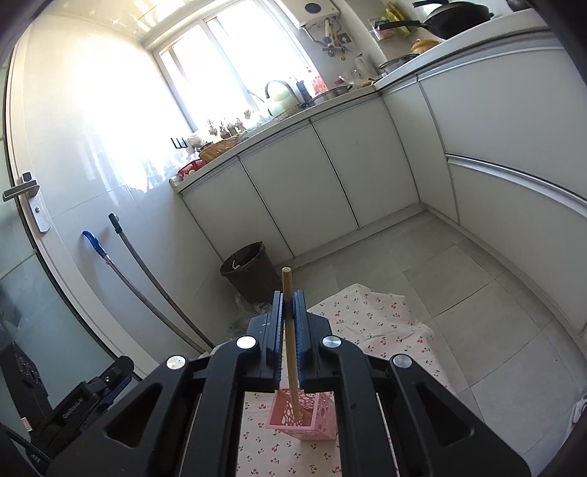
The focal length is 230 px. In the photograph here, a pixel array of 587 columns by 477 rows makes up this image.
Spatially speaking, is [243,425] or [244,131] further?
[244,131]

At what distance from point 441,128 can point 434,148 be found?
0.130 metres

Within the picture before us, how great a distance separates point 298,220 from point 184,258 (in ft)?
2.031

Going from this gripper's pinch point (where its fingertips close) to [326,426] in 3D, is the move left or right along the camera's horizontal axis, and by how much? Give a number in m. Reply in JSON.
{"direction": "right", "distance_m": 0.054}

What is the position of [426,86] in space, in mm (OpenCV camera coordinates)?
(471, -538, 531)

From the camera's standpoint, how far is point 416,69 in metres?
0.497

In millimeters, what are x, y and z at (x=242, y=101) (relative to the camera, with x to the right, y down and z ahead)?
(-363, -1097, 1486)

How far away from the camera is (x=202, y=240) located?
120.7 centimetres

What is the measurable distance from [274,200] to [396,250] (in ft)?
2.212

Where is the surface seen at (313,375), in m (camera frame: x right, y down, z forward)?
(0.007, 0.042, 0.062)

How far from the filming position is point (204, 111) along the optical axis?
5.021 ft

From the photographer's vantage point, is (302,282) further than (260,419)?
Yes

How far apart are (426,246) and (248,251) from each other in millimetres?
924

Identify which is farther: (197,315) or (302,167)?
(302,167)

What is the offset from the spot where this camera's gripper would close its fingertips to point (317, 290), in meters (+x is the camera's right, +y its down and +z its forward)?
(0.135, 0.201, 0.969)

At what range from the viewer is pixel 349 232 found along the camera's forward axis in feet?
4.050

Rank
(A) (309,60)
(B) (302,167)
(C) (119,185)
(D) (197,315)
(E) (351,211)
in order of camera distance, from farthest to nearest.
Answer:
(A) (309,60), (E) (351,211), (B) (302,167), (D) (197,315), (C) (119,185)

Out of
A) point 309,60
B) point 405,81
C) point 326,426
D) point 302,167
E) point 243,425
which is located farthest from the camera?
point 309,60

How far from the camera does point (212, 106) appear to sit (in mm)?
1513

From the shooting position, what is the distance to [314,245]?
127.5 centimetres

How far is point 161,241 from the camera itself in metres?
0.889

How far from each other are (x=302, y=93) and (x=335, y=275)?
1207 millimetres

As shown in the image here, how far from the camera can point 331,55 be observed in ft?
3.972

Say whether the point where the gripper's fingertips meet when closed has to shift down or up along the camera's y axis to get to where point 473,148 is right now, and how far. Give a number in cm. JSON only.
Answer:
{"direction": "up", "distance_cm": 32.9}

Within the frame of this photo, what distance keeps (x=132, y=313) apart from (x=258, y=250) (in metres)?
0.727

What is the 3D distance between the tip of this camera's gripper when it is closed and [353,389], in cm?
8.0

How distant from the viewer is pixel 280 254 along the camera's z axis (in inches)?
51.00
